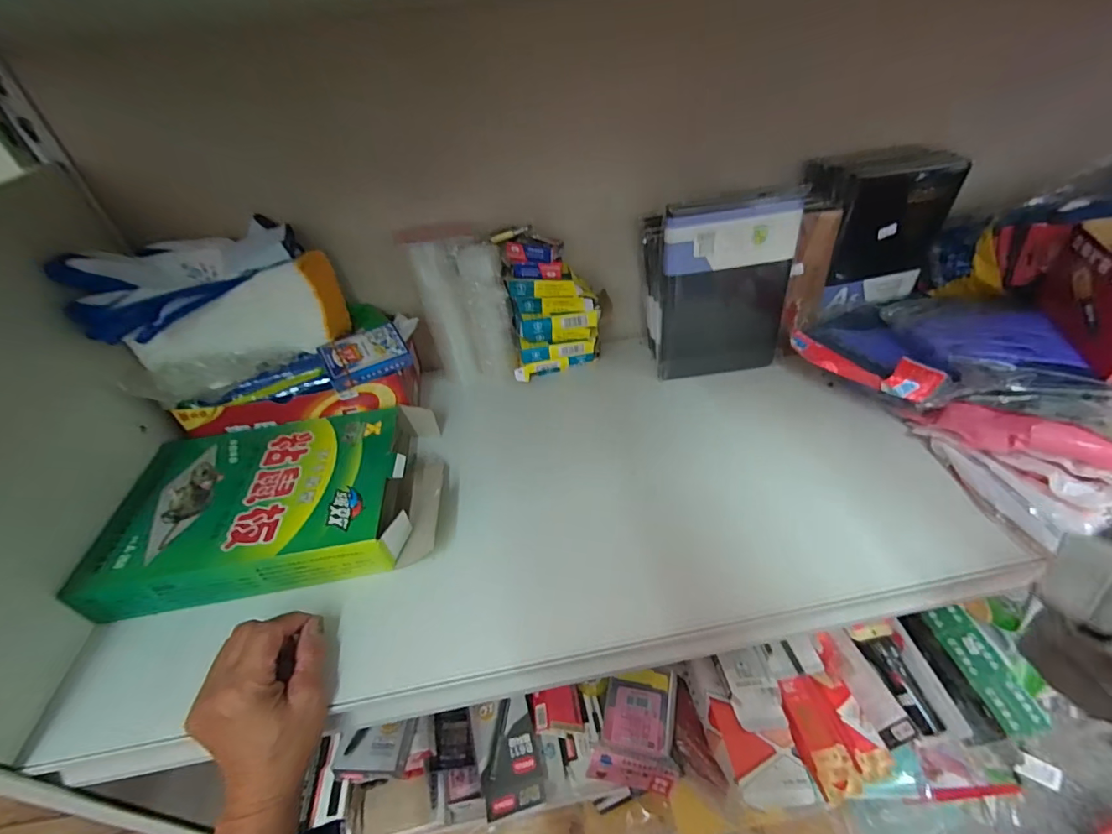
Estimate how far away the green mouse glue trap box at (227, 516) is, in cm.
49.4
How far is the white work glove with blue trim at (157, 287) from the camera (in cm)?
49.2
